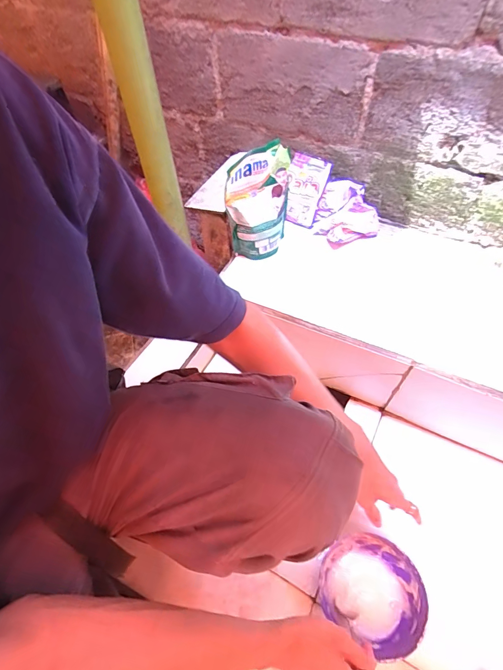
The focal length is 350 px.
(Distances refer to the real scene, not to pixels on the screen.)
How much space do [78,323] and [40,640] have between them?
0.217 metres

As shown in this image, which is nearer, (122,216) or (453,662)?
(122,216)

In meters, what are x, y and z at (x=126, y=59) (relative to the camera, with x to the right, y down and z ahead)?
(-0.179, -0.393, 0.500)

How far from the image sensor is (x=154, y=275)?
27.7 centimetres

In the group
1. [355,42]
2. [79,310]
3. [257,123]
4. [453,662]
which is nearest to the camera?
[79,310]

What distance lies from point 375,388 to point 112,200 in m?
0.625

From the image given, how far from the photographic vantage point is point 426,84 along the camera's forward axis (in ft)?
2.019

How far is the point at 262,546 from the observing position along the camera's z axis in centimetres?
22.7

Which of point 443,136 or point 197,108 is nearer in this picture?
point 443,136

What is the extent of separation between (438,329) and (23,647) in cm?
82.9

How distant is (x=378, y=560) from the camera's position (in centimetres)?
58.8

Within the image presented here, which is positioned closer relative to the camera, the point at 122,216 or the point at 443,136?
the point at 122,216

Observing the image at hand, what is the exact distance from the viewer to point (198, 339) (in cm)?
37.0

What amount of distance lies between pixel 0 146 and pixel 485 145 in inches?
29.62

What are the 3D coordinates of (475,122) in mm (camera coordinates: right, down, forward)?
(388, -370, 622)

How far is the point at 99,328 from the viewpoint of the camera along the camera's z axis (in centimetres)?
26.9

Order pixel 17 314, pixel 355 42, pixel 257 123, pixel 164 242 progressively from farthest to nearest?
1. pixel 257 123
2. pixel 355 42
3. pixel 164 242
4. pixel 17 314

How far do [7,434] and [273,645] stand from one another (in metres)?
0.342

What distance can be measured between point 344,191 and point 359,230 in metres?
0.096

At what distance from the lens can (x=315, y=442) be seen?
245 millimetres

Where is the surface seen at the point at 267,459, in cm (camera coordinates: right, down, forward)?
(1.0, 8.4, 23.8)

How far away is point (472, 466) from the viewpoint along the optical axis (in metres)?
0.710

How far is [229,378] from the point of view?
13.42 inches
